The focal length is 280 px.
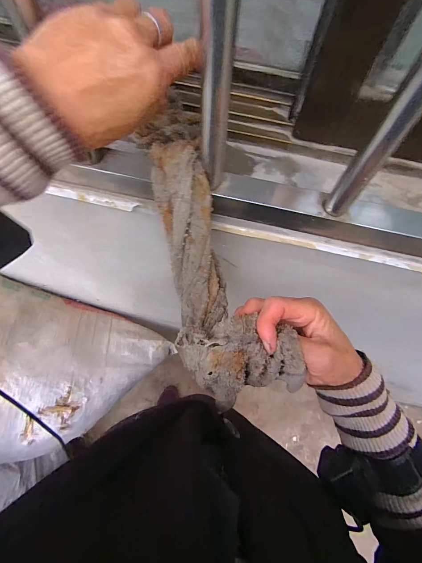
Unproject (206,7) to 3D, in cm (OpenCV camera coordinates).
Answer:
(-0.2, -14.1, 14.3)

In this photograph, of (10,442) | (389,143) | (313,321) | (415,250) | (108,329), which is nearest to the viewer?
(389,143)

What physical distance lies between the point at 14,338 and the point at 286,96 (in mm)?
638

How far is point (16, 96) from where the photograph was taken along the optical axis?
0.132m

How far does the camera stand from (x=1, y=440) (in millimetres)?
553

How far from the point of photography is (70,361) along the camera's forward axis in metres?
0.622

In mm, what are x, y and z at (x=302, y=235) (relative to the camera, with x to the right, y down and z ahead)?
(97, -49, 295)

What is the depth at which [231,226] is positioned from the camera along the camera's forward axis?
303mm

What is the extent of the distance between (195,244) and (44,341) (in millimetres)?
502

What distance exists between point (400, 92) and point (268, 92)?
0.634 ft

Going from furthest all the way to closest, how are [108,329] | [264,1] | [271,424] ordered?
[271,424]
[108,329]
[264,1]

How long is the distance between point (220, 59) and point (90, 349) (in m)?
0.637

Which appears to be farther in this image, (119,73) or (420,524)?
(420,524)

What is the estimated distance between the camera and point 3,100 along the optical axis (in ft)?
0.428

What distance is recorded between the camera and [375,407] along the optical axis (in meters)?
0.249

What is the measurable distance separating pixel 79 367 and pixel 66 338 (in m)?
0.072

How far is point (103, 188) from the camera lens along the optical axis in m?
0.301

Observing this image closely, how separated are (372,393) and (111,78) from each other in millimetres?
298

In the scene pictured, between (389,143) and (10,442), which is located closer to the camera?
(389,143)

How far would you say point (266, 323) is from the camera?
22.2 cm

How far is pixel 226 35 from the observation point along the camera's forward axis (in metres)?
0.155

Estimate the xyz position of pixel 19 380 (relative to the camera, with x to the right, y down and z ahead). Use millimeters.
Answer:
(-373, 193, 562)

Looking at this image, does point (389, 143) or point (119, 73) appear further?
point (389, 143)
